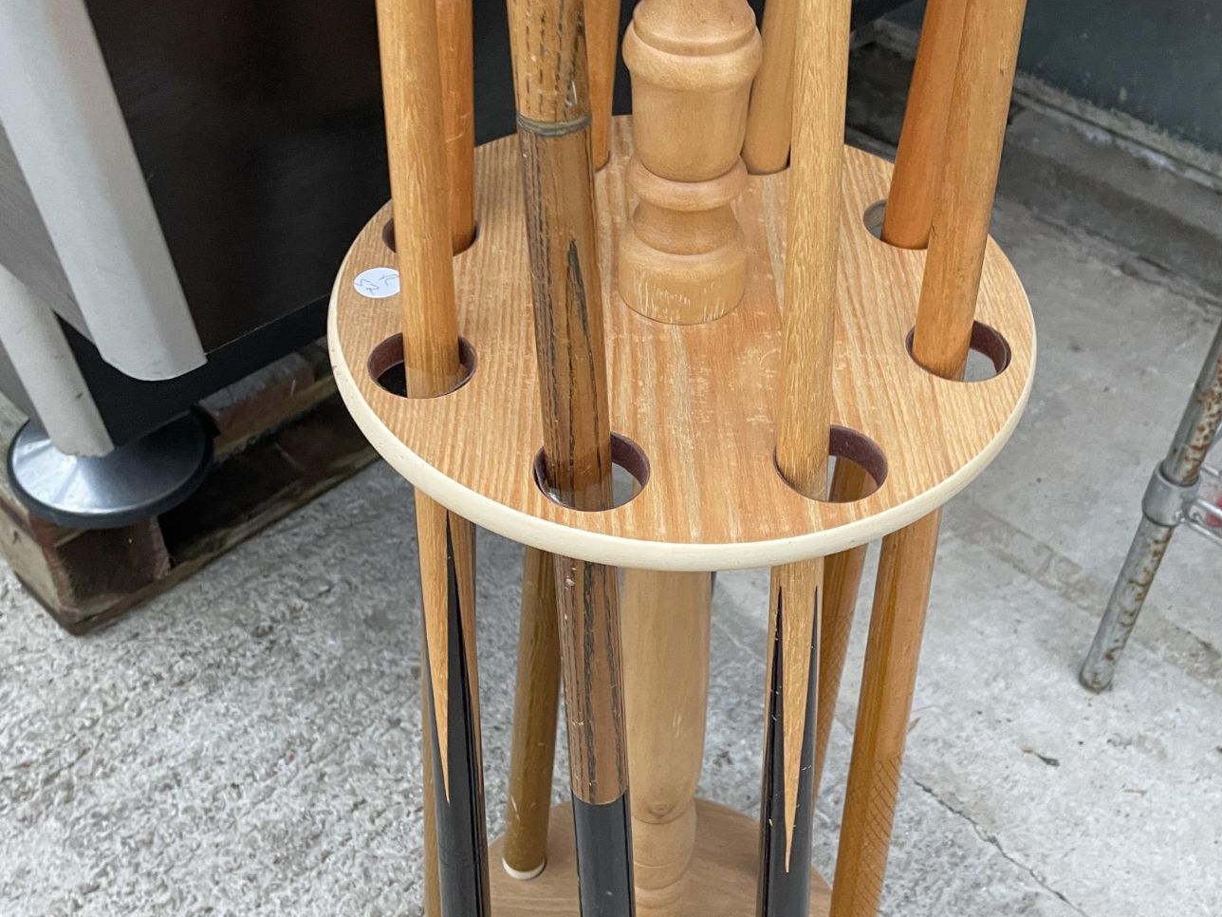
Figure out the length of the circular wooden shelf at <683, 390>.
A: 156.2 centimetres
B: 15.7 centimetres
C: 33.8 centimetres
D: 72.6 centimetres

C: 33.8 centimetres

